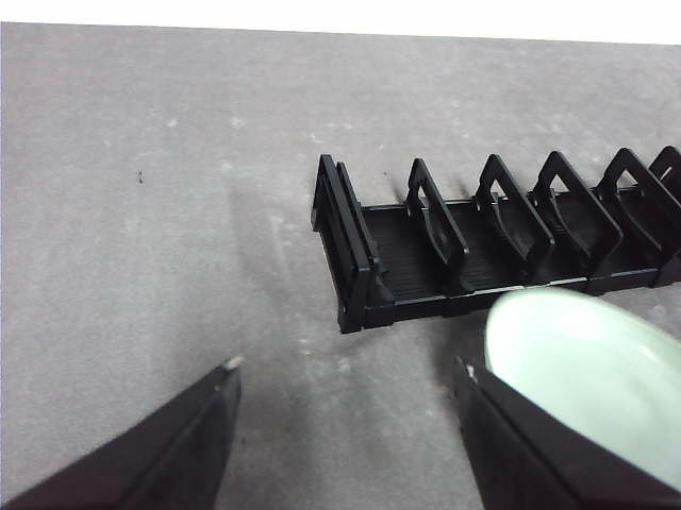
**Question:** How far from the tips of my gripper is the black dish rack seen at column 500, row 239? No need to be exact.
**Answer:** 13 inches

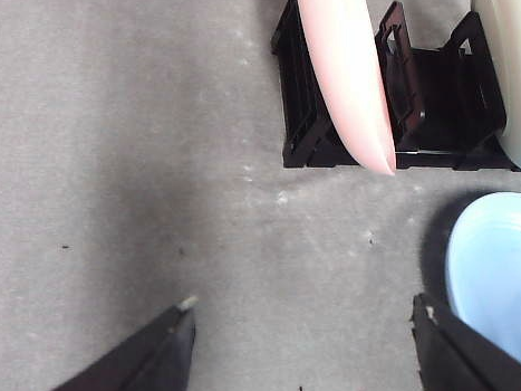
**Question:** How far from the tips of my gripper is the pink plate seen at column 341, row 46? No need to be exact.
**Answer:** 8 inches

